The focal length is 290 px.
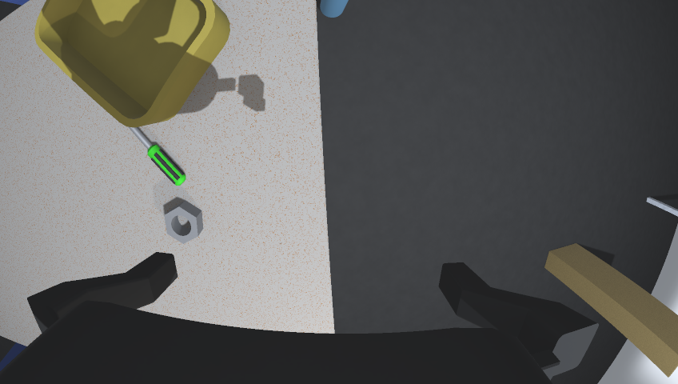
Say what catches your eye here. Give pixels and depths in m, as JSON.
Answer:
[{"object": "screwdriver", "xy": [161, 159], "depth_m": 0.265}, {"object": "nut", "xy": [179, 229], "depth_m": 0.296}, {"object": "bin", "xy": [133, 51], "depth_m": 0.236}]

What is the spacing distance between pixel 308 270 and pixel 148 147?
0.230 m

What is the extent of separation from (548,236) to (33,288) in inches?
82.96

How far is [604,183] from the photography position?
4.540 feet

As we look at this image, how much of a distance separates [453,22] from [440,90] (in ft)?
1.008

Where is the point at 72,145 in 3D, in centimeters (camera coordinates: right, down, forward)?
(-33.0, -5.8, 25.4)

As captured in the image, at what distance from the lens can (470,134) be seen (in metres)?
1.167

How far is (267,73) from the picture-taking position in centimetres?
26.9

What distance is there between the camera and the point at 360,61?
3.365 ft

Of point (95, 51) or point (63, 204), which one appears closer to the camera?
point (95, 51)

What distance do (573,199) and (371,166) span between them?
1.307 m

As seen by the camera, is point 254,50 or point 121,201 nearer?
point 254,50

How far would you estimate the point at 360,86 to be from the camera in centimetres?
105.6

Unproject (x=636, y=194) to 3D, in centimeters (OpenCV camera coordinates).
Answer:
(239.7, 2.3, 149.1)

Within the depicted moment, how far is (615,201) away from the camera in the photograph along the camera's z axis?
1.453 m

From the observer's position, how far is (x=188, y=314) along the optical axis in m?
0.343

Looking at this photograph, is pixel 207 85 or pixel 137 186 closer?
pixel 207 85

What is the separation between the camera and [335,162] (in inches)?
44.65
